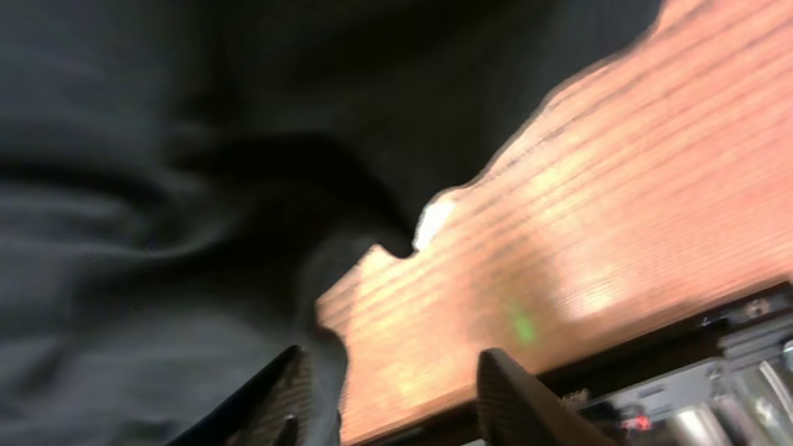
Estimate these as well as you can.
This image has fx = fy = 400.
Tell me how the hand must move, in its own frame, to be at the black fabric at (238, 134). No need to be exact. The TCP reaches the black fabric at (238, 134) after a tool-frame translation of 5 centimeters to the left, 4 centimeters up and 6 centimeters forward.
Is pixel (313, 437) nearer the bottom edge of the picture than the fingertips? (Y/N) Y.
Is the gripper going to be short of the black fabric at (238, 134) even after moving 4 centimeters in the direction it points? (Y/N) Y
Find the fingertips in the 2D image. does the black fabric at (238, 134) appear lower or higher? The black fabric at (238, 134) is higher in the 2D image.
